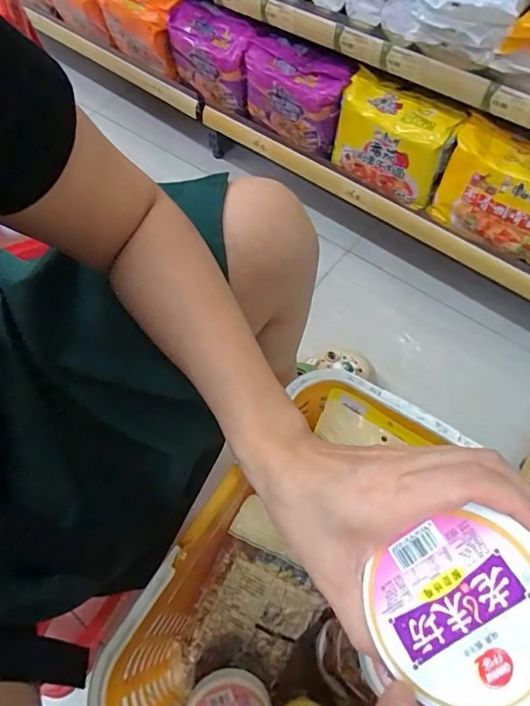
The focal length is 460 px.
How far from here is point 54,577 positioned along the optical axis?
39.2cm

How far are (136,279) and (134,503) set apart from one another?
0.790ft

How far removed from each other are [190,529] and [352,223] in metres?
0.737

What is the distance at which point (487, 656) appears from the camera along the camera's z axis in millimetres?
197

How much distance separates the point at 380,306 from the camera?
96.0cm

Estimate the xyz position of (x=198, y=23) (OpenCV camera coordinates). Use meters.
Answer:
(-0.125, -0.615, 0.847)

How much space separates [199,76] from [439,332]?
703 millimetres

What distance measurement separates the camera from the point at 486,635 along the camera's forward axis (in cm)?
20.0

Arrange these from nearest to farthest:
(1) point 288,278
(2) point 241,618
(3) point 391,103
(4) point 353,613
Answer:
(4) point 353,613 < (1) point 288,278 < (2) point 241,618 < (3) point 391,103

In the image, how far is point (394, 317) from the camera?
3.127ft

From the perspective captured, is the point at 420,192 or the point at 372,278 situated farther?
the point at 372,278

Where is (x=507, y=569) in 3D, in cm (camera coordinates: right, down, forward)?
(10.6, 9.5, 20.5)

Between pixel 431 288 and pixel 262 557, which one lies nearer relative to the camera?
pixel 262 557

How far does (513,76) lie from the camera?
0.613 metres

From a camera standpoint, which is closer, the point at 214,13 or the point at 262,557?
the point at 262,557

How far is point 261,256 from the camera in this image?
1.224 ft

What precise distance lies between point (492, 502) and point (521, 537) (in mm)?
18

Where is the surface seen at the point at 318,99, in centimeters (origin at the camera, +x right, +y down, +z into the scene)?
(9.0, -42.7, 76.6)

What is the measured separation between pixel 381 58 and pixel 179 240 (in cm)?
58.4

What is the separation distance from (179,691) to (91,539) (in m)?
0.298

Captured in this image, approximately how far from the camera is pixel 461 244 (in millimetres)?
799

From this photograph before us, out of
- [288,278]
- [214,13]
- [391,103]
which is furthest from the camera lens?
[214,13]

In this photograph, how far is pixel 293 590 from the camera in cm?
59.0
